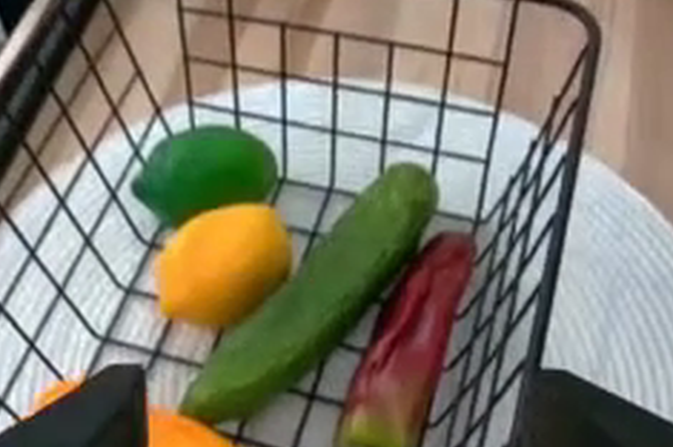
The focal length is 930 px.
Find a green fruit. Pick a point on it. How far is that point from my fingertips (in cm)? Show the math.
Where the fingertips would meet: at (356, 414), depth: about 11.0 cm
Green fruit: at (204, 173), depth: about 44.0 cm
Forward = object depth - fingertip depth = 44.0 - 11.0 = 33.0 cm
Right of the fingertips: about -4.1 cm
Down from the fingertips: about -5.6 cm
Straight-line distance = sqrt(forward^2 + right^2 + down^2) = sqrt(33.0^2 + (-4.1)^2 + (-5.6)^2) = 33.7 cm
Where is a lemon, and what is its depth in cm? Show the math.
Pixel: (219, 265)
Edges: (156, 266), (290, 266)
Apparent size = 290 - 156 = 134 px
Real size: about 6.0 cm
Depth = focal length * real size / apparent size = 930 * 6.0 / 134 = 41.6 cm
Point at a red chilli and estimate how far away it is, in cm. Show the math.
Pixel: (405, 348)
Edges: (365, 352), (440, 379)
Apparent size = sqrt((440 - 365)^2 + (379 - 352)^2) = 80 px
Real size: about 3.3 cm
Depth = focal length * real size / apparent size = 930 * 3.3 / 80 = 38.4 cm
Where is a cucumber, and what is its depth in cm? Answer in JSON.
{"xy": [322, 290], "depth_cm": 40.3}
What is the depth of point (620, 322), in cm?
42.3
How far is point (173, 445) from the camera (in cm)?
34.6
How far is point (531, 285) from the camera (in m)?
0.43
